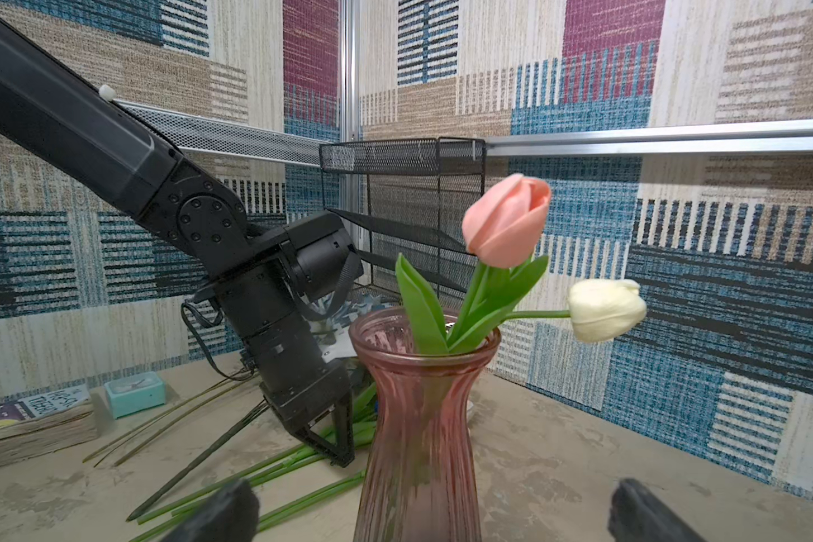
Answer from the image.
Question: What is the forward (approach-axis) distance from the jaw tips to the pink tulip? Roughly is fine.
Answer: 10 centimeters

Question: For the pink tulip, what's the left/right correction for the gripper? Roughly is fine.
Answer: right 3 centimeters

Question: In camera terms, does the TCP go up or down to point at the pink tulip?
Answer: up

